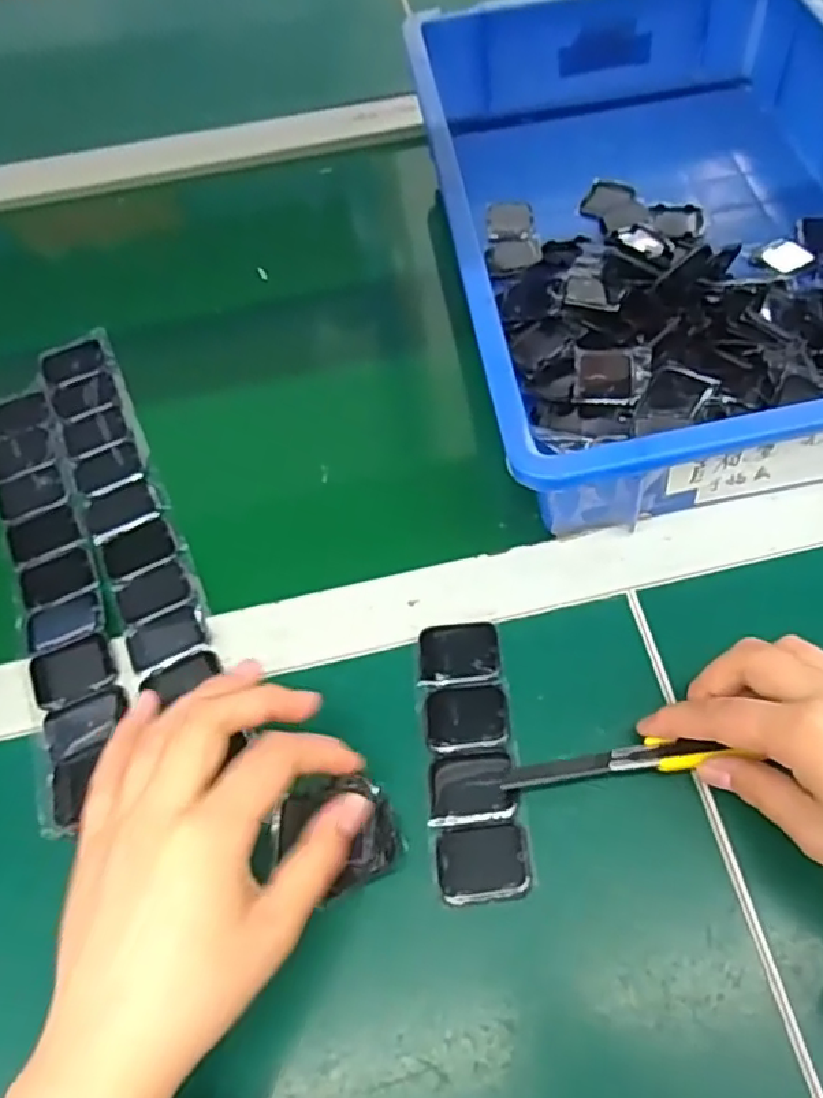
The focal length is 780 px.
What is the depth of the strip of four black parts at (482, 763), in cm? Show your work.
Endpoints: (449, 625), (487, 902)
True size ≈ 12.9 cm
Size in the image = √((487 - 449)² + (902 - 625)²) = 280 px
Distance = focal length × true size / size in the image = 780 × 12.9 / 280 = 35.9 cm
